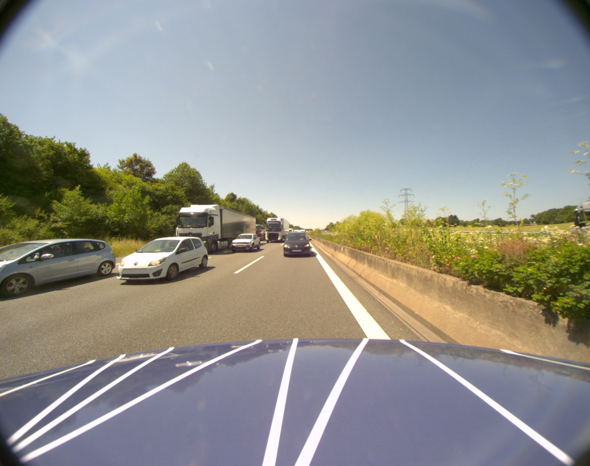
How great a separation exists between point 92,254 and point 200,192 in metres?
36.8

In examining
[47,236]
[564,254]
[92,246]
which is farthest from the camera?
[47,236]

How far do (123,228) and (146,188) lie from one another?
9.41 meters

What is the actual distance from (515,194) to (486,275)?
99 centimetres

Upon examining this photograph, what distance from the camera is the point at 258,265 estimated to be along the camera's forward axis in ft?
35.9

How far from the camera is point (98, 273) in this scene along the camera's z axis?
7736 mm

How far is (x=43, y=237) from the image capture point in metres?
14.0

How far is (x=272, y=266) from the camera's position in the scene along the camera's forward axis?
10.4 meters

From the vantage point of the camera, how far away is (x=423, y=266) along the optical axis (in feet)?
15.0

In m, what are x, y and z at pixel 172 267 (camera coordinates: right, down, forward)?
(-4.25, 1.11, 7.11)

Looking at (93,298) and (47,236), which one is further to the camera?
(47,236)

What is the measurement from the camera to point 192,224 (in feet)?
50.2

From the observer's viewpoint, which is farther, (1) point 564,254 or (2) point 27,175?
(2) point 27,175

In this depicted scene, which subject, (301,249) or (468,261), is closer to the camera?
(468,261)

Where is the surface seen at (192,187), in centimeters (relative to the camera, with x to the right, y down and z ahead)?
(-2005, -922, 3992)

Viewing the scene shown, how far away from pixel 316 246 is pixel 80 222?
872 inches

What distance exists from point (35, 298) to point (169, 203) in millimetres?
29613

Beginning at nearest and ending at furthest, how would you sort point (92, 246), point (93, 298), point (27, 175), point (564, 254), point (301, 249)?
point (564, 254) → point (93, 298) → point (92, 246) → point (301, 249) → point (27, 175)

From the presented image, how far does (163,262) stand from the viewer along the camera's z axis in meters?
6.76

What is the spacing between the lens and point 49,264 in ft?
20.3

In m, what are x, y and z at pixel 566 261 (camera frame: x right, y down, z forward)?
(2.69, 0.26, 2.06)

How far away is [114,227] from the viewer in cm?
2095

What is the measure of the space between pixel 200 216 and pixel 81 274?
883 centimetres
